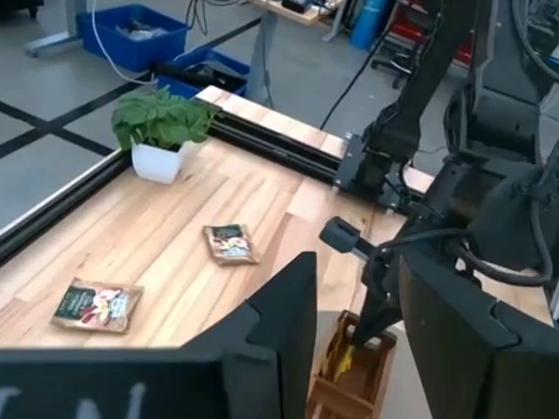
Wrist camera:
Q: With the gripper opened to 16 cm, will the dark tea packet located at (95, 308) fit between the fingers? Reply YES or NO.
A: YES.
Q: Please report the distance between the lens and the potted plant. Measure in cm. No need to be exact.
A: 54 cm.
